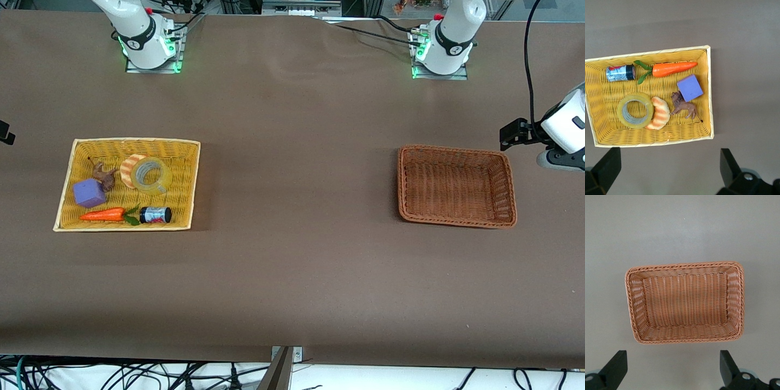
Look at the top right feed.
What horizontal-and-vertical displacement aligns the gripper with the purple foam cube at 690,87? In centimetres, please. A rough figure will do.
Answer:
3 centimetres right and 3 centimetres up
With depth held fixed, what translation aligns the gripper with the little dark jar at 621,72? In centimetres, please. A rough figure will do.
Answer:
17 centimetres left and 7 centimetres up
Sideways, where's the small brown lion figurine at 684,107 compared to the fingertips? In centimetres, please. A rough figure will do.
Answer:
2 centimetres right
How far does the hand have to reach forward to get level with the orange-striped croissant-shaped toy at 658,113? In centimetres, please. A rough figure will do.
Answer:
Around 38 centimetres
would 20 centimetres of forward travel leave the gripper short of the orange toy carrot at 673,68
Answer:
Yes
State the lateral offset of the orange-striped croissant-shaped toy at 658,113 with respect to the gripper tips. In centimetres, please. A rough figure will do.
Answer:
7 centimetres left
